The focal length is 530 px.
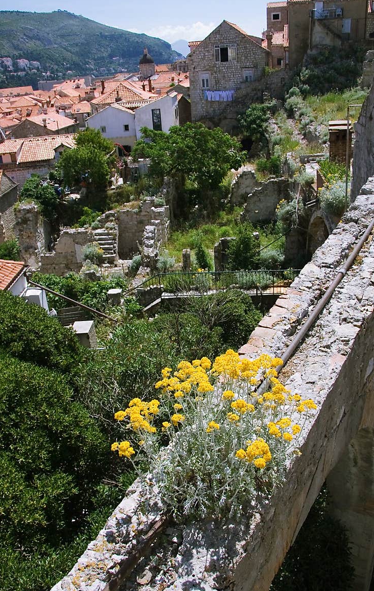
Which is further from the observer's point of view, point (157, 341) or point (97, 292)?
point (97, 292)

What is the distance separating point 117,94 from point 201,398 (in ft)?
138

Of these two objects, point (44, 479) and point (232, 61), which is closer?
point (44, 479)

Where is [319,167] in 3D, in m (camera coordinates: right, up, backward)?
(4.18, 4.03, -17.10)

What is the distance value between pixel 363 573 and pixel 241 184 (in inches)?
752

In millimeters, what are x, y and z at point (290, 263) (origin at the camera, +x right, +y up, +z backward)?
(3438, 1071, -17764)

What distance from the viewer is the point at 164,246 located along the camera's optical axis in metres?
22.3

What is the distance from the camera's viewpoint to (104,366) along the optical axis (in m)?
8.26

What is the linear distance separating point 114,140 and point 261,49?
11095 millimetres

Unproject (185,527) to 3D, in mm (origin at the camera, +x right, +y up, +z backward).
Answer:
(-8, -1456, -3265)

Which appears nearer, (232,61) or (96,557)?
(96,557)

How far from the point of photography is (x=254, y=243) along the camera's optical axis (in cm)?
1778

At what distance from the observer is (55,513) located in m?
6.00

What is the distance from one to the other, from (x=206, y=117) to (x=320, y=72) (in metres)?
7.88

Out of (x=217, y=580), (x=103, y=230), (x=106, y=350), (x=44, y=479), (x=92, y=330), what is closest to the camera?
(x=217, y=580)

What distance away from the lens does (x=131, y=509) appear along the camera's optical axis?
3.34 metres

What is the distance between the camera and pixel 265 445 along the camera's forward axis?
3176 mm

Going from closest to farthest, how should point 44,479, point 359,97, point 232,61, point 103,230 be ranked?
point 44,479 → point 103,230 → point 359,97 → point 232,61

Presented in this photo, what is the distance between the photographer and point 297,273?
1571cm

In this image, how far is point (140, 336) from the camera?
9700mm

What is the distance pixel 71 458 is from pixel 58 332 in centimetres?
247

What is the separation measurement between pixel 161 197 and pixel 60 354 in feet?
55.4

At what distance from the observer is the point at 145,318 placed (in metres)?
14.7
